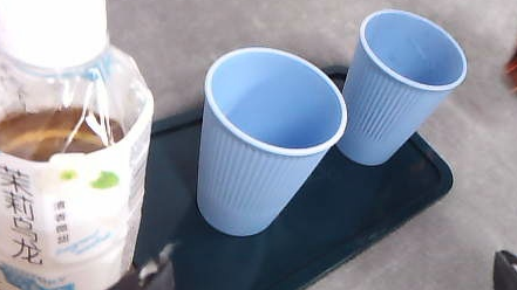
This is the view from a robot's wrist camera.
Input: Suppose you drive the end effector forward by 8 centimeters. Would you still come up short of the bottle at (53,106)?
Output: no
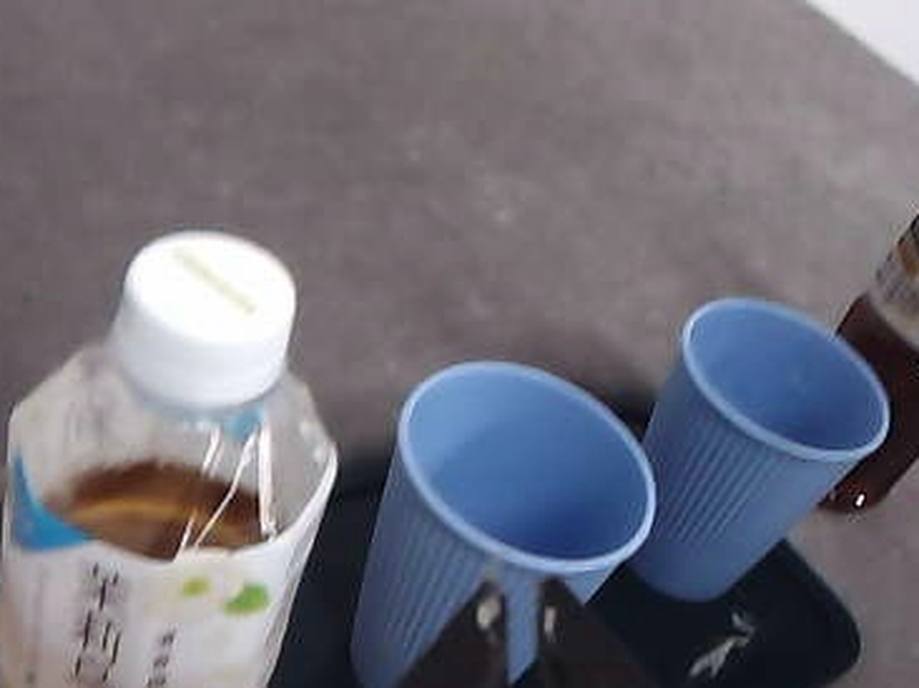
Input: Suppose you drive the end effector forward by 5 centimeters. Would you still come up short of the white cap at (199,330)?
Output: yes
